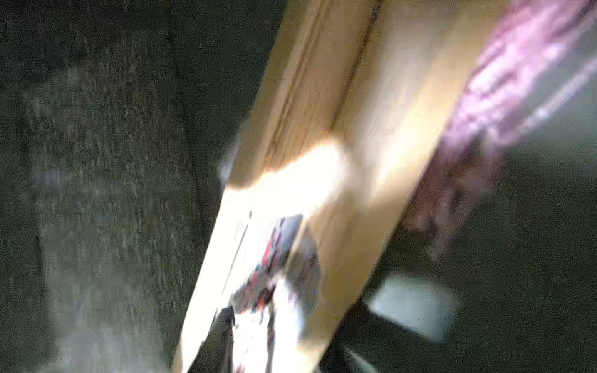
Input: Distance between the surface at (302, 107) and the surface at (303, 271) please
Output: Somewhere around 0.045 metres.
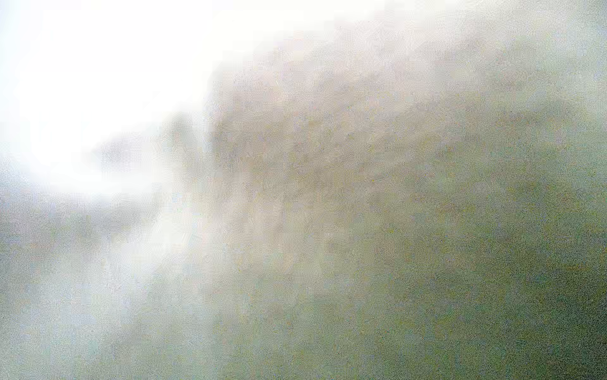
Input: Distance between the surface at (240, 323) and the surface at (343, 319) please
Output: Somewhere around 0.013 metres.
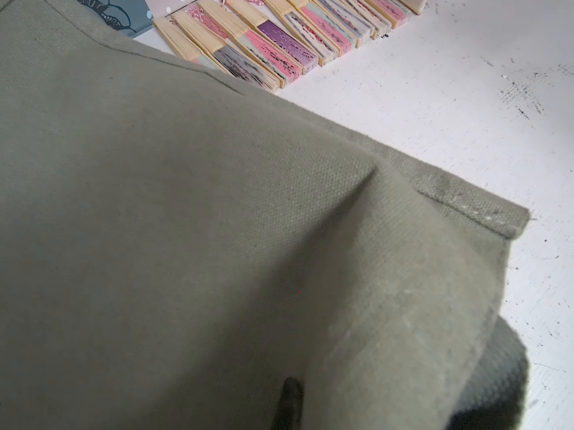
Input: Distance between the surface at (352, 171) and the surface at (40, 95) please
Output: Somewhere around 0.180 metres.
